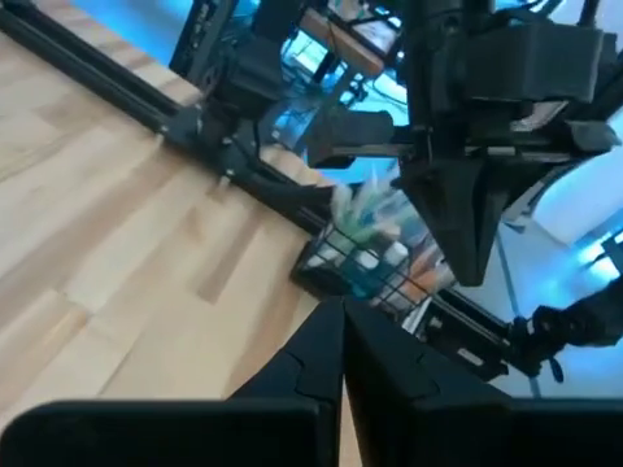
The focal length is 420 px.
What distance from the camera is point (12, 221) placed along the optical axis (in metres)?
0.39

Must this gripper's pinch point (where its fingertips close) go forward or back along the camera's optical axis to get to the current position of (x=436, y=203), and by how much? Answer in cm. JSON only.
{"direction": "forward", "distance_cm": 14.5}

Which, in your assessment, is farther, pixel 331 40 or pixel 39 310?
pixel 331 40

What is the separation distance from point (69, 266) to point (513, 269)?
10.720 feet

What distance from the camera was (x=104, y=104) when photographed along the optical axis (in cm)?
58.4

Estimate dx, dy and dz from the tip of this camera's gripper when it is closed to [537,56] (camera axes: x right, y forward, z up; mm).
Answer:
(93, 80, 100)

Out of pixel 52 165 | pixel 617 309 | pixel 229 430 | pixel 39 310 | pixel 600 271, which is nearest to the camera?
pixel 229 430

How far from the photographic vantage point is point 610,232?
398.9cm

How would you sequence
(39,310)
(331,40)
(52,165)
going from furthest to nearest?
(331,40), (52,165), (39,310)

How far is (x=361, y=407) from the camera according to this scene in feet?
0.27

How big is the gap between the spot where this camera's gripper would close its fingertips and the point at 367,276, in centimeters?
43.5

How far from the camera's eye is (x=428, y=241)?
1.683ft

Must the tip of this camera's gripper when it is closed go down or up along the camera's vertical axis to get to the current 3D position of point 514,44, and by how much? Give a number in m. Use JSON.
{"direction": "up", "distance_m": 0.108}

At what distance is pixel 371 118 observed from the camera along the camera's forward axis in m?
0.23

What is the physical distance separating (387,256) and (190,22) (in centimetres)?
226.4

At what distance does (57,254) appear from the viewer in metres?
0.39

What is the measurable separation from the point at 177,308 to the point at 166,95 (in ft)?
1.35

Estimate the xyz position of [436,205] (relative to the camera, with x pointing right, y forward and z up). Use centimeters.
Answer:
(7.5, 25.5, 1.7)

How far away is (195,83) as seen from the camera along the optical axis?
186.8 centimetres

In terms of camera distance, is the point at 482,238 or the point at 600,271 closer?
the point at 482,238

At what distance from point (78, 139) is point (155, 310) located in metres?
0.25

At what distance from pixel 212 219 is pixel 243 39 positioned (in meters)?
0.23

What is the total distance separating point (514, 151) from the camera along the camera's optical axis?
0.25 metres

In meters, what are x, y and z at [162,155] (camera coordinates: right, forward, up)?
(-0.205, 0.577, 0.108)

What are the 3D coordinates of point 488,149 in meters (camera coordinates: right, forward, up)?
(0.103, 0.247, 0.049)

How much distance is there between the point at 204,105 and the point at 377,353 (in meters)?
0.57

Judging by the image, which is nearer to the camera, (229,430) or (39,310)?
(229,430)
